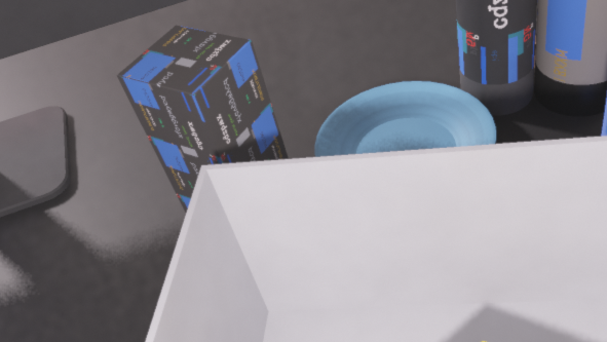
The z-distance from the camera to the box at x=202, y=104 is 0.482 meters.
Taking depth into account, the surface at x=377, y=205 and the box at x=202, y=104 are 0.144 meters apart.
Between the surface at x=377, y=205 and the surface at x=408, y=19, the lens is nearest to the surface at x=377, y=205.
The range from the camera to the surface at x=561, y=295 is 0.503 meters.
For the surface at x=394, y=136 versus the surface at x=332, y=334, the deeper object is the surface at x=394, y=136.
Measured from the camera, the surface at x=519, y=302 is 0.514 meters away.
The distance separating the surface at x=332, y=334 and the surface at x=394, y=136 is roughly 0.238 meters.
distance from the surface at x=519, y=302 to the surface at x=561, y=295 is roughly 0.033 meters
